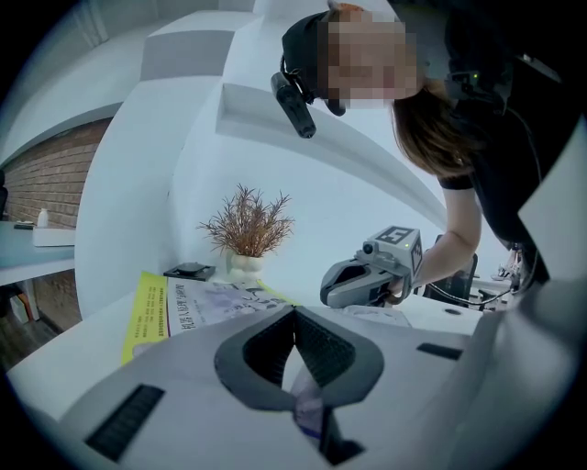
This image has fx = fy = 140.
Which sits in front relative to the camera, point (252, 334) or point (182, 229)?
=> point (252, 334)
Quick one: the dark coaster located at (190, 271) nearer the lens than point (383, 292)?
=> no
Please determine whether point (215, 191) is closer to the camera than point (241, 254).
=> no
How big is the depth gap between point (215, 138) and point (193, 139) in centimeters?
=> around 16.0 cm
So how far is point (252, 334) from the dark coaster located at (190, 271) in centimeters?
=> around 35.5 cm
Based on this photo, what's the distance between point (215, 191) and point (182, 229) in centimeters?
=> around 19.9 cm
